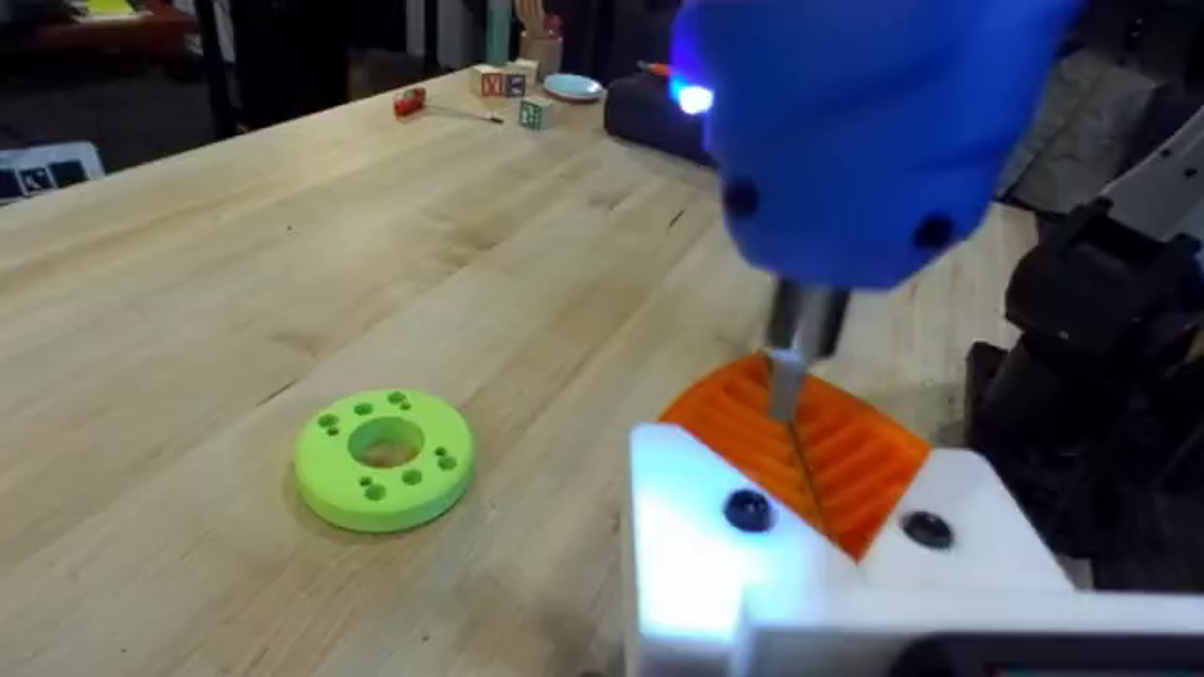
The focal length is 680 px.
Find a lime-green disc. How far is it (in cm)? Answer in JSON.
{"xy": [382, 454], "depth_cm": 36.9}
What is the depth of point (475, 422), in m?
0.407
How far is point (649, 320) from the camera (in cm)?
52.6
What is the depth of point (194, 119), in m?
2.855
